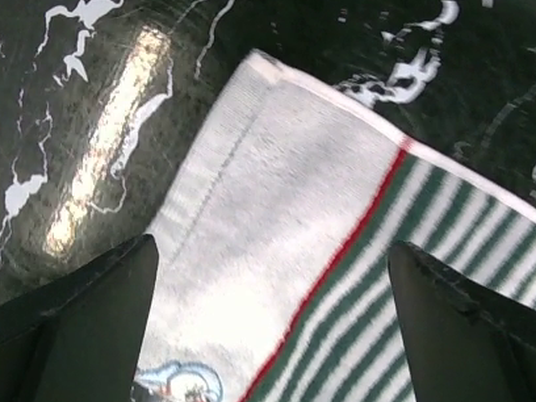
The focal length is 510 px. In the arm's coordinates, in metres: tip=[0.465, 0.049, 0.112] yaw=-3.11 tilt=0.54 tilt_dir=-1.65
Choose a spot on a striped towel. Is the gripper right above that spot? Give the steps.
Striped towel: at (272, 340)
Spot straight below the gripper: (261, 157)
Gap right in the picture: about 0.005 m
Gap up in the picture: about -0.091 m
Picture right, in the arm's axes = (cos(yaw), sin(yaw)) = (cos(-3.11), sin(-3.11)) = (-1.000, -0.032)
Picture up, in the arm's axes = (-sin(yaw), cos(yaw)) = (0.032, -1.000)
Move = gap right * picture right + gap up * picture up = 0.005 * (-1.000, -0.032) + (-0.091) * (0.032, -1.000) = (-0.008, 0.091) m
Goal = tip + move = (0.465, 0.049) + (-0.008, 0.091) = (0.457, 0.140) m
Distance to move = sqrt((-0.008)^2 + 0.091^2) = 0.091 m
Lined up (within 0.02 m)? 0.091 >= 0.02, so no
